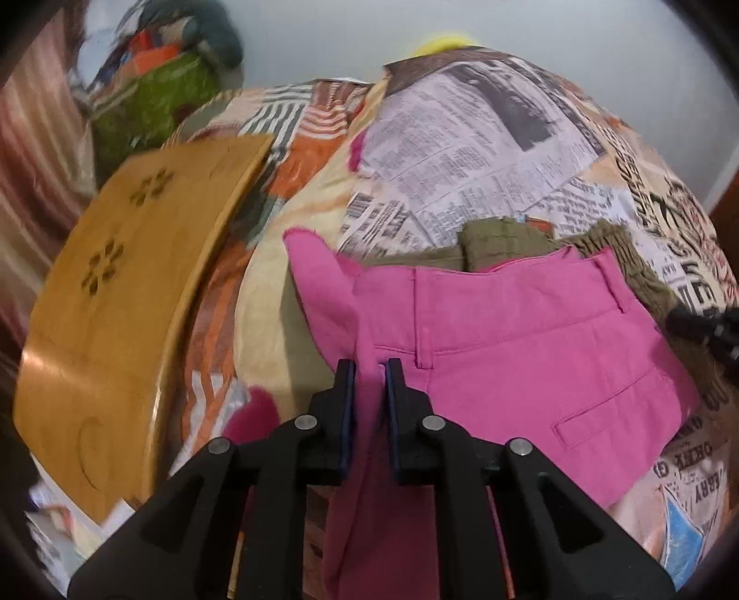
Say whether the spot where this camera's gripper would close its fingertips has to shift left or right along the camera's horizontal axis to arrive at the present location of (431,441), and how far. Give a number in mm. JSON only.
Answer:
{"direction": "right", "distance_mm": 17}

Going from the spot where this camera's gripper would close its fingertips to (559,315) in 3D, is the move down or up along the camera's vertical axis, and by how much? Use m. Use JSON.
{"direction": "up", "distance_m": 0.025}

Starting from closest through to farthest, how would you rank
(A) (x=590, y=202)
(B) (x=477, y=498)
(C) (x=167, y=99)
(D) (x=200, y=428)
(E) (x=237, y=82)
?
(B) (x=477, y=498) < (D) (x=200, y=428) < (A) (x=590, y=202) < (C) (x=167, y=99) < (E) (x=237, y=82)

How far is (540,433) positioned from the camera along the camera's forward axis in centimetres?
10.1

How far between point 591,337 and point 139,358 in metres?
0.324

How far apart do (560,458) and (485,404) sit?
4.9 cm

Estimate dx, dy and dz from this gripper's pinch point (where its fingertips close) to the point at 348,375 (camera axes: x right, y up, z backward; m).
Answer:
(-0.008, 0.007, 0.031)

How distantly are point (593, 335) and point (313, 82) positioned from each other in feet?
2.200

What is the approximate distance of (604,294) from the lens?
0.144m

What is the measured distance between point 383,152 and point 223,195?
178 mm

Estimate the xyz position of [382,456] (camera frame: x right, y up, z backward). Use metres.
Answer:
(0.004, -0.060, -0.095)

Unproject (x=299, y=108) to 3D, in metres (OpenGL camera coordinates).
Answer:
(-0.144, 0.385, -0.470)

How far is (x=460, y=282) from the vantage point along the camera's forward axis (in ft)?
0.478

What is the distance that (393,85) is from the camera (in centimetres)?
33.6

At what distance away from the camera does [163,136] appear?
0.700 meters

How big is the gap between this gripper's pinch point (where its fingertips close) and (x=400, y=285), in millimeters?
44

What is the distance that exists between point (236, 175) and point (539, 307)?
331 mm

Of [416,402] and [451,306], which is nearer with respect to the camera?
[416,402]

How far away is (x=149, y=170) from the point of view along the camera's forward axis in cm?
30.8

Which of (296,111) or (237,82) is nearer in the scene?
(296,111)

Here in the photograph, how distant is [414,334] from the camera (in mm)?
128

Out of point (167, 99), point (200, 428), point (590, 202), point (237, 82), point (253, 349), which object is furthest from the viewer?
point (237, 82)

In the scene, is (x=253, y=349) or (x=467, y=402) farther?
(x=253, y=349)

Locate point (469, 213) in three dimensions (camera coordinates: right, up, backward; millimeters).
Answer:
(78, 66, -207)

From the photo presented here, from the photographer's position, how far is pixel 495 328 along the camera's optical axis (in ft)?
0.435

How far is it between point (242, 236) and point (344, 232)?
159 mm

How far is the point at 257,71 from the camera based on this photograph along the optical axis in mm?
869
